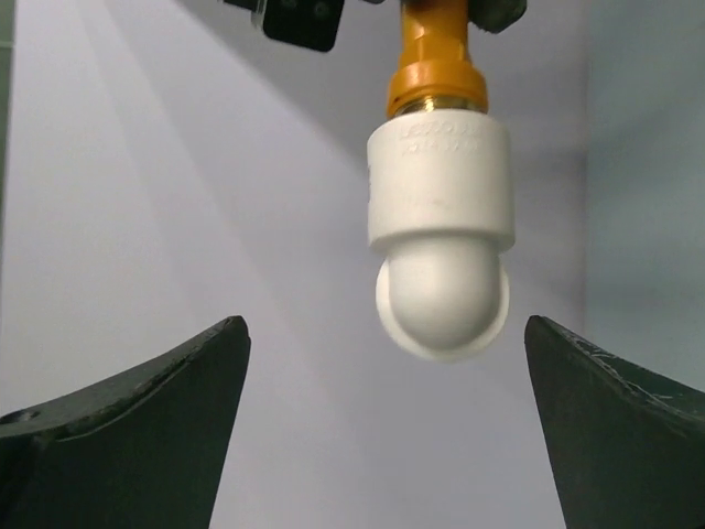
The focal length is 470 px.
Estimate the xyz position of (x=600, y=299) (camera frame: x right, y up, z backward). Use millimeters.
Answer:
(401, -56, -731)

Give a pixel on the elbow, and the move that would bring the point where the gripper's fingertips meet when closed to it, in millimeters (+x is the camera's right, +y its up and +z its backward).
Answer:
[440,220], offset (9, 27, 48)

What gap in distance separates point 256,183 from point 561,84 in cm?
54.7

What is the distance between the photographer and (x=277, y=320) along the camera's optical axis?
2.508 feet

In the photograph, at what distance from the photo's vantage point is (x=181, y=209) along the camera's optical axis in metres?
0.754

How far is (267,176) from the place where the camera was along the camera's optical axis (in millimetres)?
761

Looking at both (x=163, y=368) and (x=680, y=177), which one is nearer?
(x=163, y=368)

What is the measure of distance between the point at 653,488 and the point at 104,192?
815mm

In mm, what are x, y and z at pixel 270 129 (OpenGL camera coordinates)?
(-128, 213, -761)

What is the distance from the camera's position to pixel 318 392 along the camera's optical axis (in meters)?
0.770

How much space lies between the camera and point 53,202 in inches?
29.50

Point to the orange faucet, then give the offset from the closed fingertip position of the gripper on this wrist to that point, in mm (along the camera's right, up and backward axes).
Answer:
(435, 77), offset (11, 65, 31)

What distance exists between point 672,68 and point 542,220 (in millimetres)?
292

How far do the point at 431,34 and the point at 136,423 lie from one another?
111 millimetres

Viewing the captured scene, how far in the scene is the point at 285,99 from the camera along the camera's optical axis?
2.503ft

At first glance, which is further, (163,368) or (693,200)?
(693,200)

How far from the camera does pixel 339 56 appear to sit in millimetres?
768

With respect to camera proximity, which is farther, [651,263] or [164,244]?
[164,244]

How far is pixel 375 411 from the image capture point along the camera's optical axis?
2.543 feet
